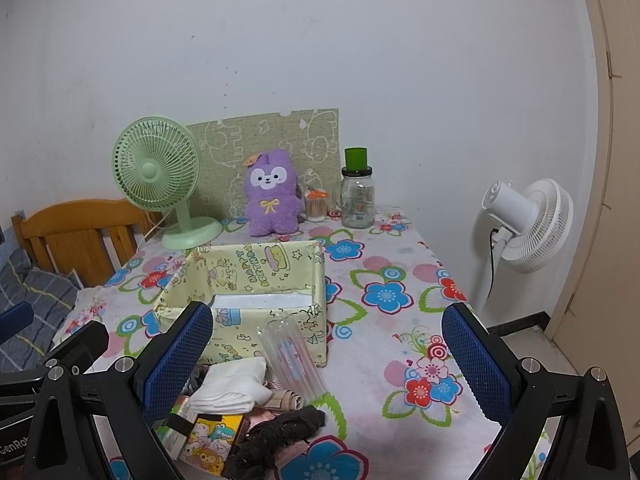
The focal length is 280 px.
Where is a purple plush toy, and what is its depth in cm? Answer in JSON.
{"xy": [272, 193], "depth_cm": 65.1}
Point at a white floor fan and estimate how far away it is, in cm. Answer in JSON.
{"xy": [529, 227], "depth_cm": 62.5}
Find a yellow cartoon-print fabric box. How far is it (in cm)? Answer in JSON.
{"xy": [255, 273], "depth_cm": 41.5}
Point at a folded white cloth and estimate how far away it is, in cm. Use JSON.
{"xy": [232, 387], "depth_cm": 21.9}
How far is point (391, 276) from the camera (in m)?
0.477
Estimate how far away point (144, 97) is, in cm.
63.2
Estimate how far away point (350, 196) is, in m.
0.647
